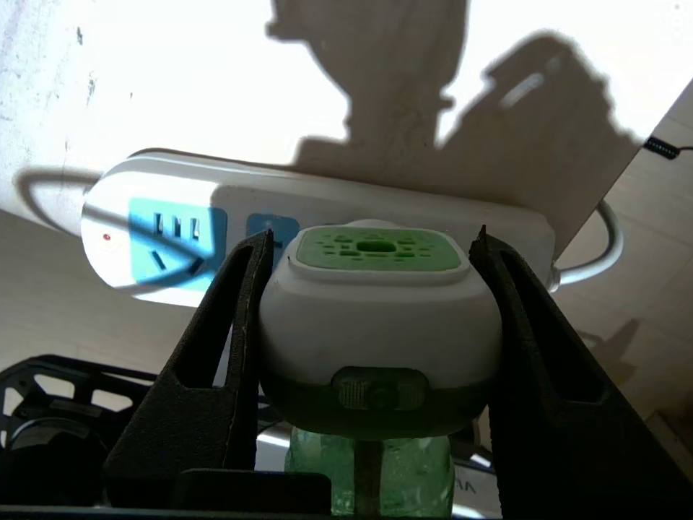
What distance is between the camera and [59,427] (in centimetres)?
37.8

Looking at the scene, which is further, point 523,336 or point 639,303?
point 639,303

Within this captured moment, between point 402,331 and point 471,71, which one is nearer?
point 402,331

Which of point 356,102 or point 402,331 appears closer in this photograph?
point 402,331

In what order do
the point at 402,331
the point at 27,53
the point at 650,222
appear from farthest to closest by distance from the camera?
1. the point at 650,222
2. the point at 27,53
3. the point at 402,331

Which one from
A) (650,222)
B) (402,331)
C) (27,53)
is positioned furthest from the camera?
(650,222)

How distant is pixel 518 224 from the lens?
0.17m

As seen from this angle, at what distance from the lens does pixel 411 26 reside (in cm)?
16.6

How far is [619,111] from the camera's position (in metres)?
0.18

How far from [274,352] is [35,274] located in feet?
3.98

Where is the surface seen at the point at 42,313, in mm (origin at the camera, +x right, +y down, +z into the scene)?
(-745, 130, 1116)

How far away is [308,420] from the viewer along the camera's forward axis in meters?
0.09

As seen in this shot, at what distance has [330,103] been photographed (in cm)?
17.7

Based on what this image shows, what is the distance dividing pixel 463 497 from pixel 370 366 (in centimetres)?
42.5

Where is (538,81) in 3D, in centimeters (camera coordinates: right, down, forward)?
(7.0, -6.5, 17.5)

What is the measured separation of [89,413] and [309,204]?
34.1 cm

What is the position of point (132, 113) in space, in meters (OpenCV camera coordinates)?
(-0.082, -0.056, 0.177)

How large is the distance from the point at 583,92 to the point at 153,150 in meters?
0.17

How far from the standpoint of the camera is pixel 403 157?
0.18 m

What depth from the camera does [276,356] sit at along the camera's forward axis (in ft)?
0.28

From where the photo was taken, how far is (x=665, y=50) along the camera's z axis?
0.17 metres

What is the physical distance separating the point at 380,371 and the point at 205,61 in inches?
5.44

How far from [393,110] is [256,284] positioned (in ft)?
0.35
